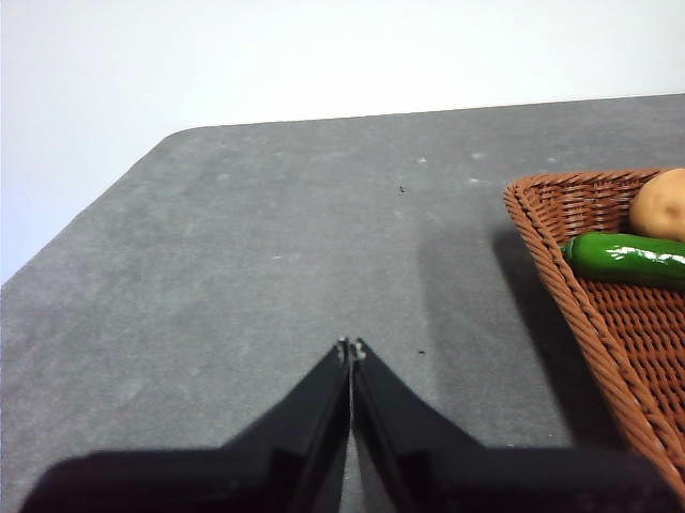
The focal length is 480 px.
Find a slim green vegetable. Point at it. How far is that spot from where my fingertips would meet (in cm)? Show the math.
Where the fingertips would meet: pixel (350, 355), depth ≈ 13.3 cm
Slim green vegetable: pixel (626, 260), depth ≈ 31.2 cm
Forward = object depth - fingertip depth = 31.2 - 13.3 = 17.9 cm
Right of the fingertips ≈ 17.6 cm
Down from the fingertips ≈ -2.5 cm
Distance = √(forward² + right² + down²) = √(17.9² + 17.6² + (-2.5)²) = 25.2 cm
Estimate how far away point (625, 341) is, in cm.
28.3
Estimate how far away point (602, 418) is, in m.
0.251
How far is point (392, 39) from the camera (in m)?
0.679
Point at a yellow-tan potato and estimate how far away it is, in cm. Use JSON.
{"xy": [660, 204], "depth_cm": 31.4}
